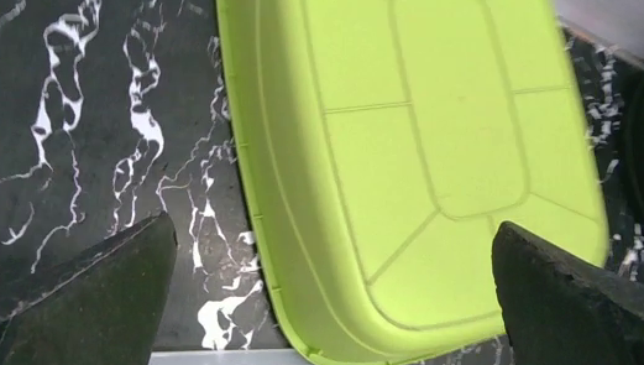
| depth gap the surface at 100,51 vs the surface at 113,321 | 24 cm |
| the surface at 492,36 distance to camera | 38 cm |
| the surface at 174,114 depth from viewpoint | 37 cm |
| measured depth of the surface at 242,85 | 37 cm |
